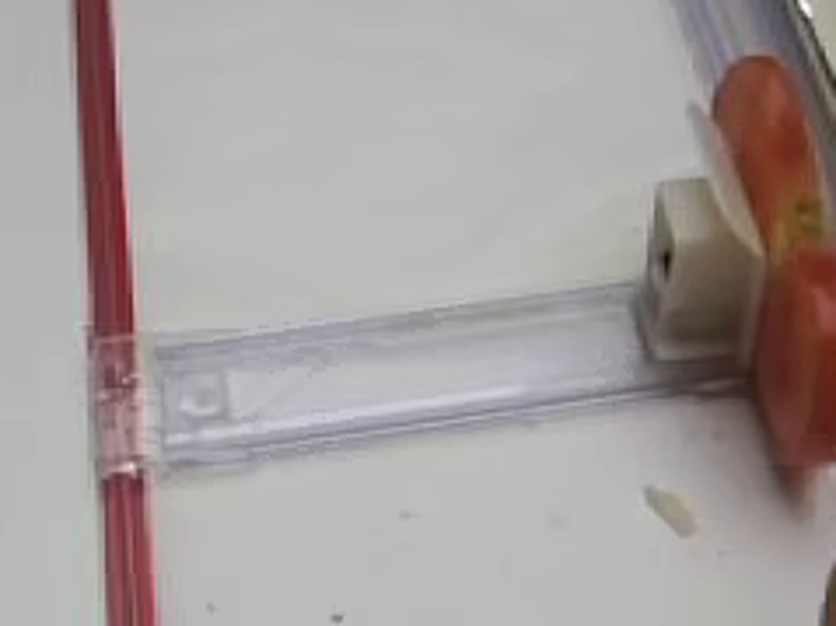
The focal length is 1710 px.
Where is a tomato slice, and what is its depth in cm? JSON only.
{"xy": [809, 319], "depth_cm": 34.5}
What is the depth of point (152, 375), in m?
0.41
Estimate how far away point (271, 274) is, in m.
0.43
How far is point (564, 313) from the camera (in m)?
0.42
